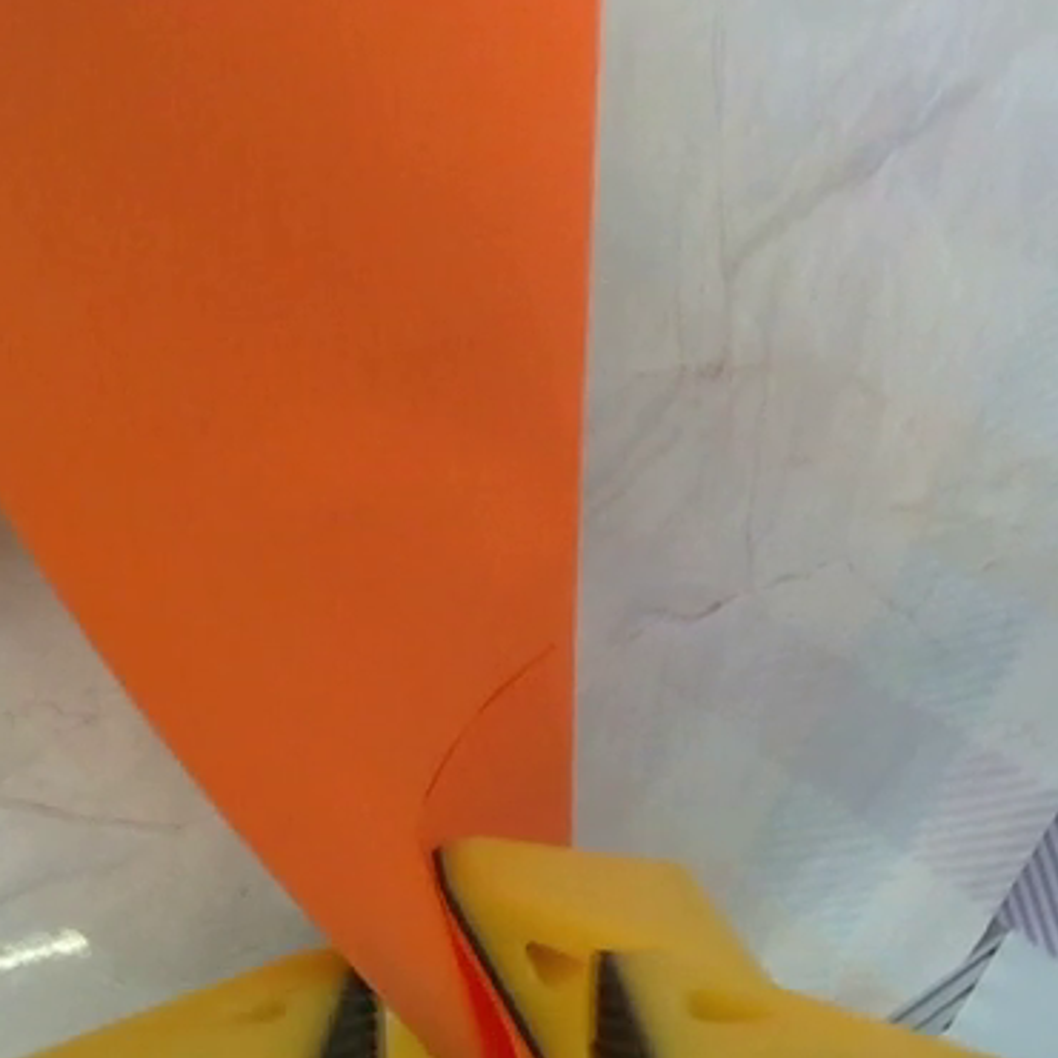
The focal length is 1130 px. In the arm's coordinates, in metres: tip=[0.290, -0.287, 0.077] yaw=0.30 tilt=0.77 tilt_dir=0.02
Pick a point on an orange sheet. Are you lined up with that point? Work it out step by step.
Orange sheet: at (210, 178)
Spot straight below the gripper: (127, 664)
Offset right in the picture ≈ 0.014 m
Offset up in the picture ≈ 0.054 m
Picture right, in the arm's axes = (cos(yaw), sin(yaw)) = (cos(0.30), sin(0.30)) = (0.955, 0.296)
Picture up, in the arm's axes = (-sin(yaw), cos(yaw)) = (-0.296, 0.955)
Move = offset right × picture right + offset up × picture up = 0.014 × (0.955, 0.296) + 0.054 × (-0.296, 0.955) = (-0.003, 0.056) m
New position = tip + move = (0.290, -0.287) + (-0.003, 0.056) = (0.287, -0.231) m
Length of the move = √((-0.003)² + 0.056²) = 0.056 m
Lined up (within 0.02 m)? 0.056 ≥ 0.02, so no
